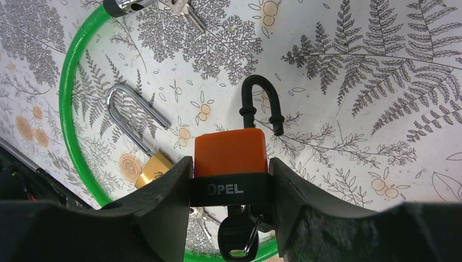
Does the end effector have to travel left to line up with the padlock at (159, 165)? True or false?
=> True
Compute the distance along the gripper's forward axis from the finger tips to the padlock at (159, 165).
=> 4.8 centimetres
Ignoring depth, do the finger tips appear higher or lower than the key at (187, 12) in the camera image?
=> Lower
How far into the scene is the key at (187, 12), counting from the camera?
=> 19.0 centimetres
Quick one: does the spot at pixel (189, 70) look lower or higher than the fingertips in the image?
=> Higher
